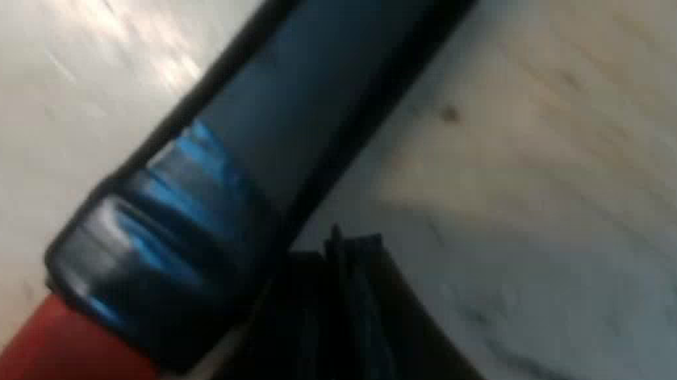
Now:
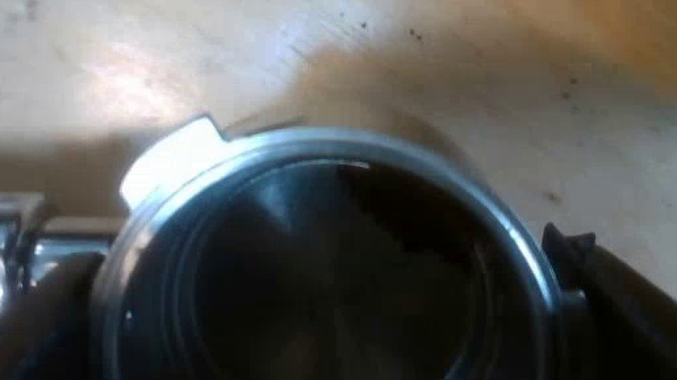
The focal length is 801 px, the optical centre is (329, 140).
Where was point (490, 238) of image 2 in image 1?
out of view
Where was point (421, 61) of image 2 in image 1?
out of view
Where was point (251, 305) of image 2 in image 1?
out of view
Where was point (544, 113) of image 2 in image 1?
out of view
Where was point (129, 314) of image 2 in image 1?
out of view
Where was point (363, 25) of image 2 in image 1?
out of view
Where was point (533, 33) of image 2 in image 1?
out of view
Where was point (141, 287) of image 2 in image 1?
out of view
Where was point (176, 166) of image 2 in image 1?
out of view
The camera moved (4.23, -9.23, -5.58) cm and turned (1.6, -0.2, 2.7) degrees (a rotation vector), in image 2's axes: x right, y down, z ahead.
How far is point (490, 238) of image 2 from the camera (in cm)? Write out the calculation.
Match in image 1: out of view, so can't triangulate
Depth by eye ≈ 10.1 cm
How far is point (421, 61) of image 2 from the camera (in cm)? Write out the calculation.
Match in image 1: out of view, so can't triangulate
Depth by eye ≈ 14.7 cm
